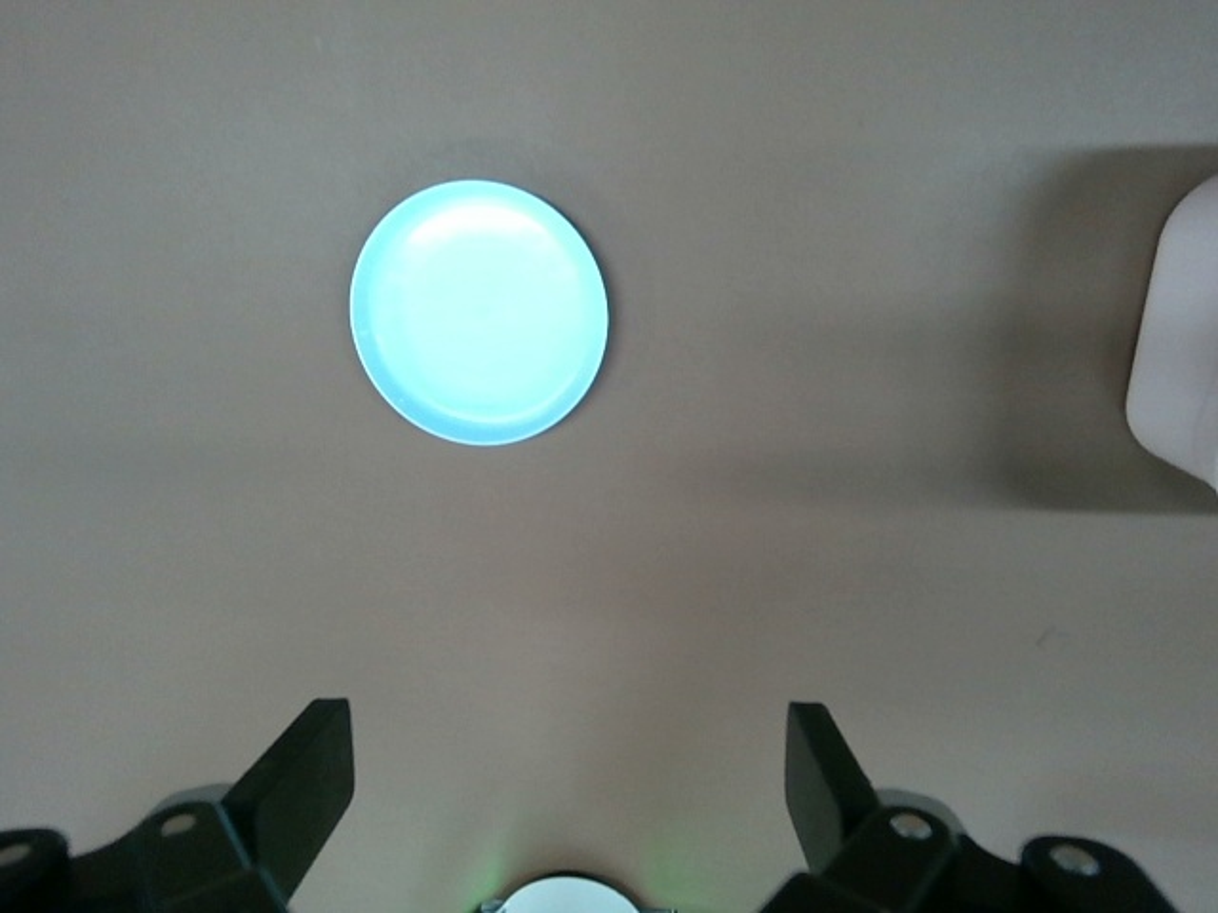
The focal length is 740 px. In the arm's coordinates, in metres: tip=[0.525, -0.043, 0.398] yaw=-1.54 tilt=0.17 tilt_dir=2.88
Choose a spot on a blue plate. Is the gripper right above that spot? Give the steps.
Blue plate: at (480, 309)
Going straight down, the gripper lands at: (627, 415)
Offset right in the picture ≈ -0.104 m
Offset up in the picture ≈ 0.079 m
Picture right, in the arm's axes = (cos(yaw), sin(yaw)) = (cos(-1.54), sin(-1.54)) = (0.031, -1.000)
Picture up, in the arm's axes = (-sin(yaw), cos(yaw)) = (1.000, 0.031)
Move = offset right · picture right + offset up · picture up = -0.104 · (0.031, -1.000) + 0.079 · (1.000, 0.031) = (0.076, 0.106) m
New position = tip + move = (0.525, -0.043) + (0.076, 0.106) = (0.601, 0.063) m
Length of the move = √(0.076² + 0.106²) = 0.130 m
Lined up (within 0.02 m)? 0.130 ≥ 0.02, so no
